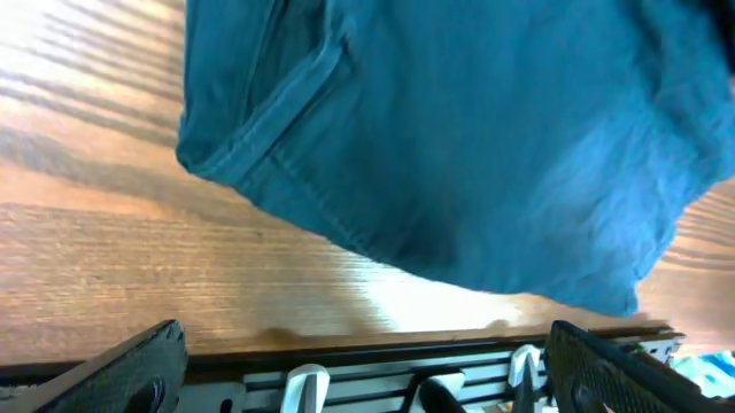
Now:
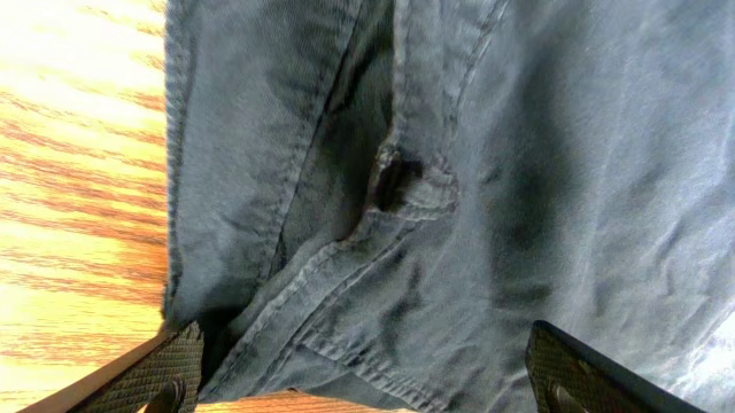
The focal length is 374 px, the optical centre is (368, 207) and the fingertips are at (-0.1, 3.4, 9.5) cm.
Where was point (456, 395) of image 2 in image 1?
[374, 235]
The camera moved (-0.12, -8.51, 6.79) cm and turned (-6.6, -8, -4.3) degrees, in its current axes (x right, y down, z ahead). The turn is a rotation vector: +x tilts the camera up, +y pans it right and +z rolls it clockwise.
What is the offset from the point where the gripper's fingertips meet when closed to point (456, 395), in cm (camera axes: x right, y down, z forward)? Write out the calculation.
Match in image 1: (374, 235)
Lens distortion: small
Corrected for the turn = (374, 235) rotated by (6.6, 8, 4.3) degrees = (426, 194)
Parallax in y = 194 − 395 = -201 px
Pixels from centre = 194 − 207 = -13 px
Depth = (focal length × move down − pixels from centre × move ahead) ÷ parallax = (374 × (-8.51) − (-13) × 6.79) ÷ (-201) = (-3182.74 − (-88.27)) ÷ (-201) = -3094.47 ÷ (-201) = 15.4 cm
Right of the camera = (x − centre x) × depth ÷ focal length = (456 − 368) × 15.4 ÷ 374 = 3.6 cm
Down from the camera = (y − centre y) × depth ÷ focal length = (395 − 207) × 15.4 ÷ 374 = 7.7 cm
Offset = (right, down, depth) − fingertips = (3.6, 7.7, 15.4) − (-0.1, 3.4, 9.5) = (3.7, 4.3, 5.9) cm
If I closed now, would that point be between the fingertips? no
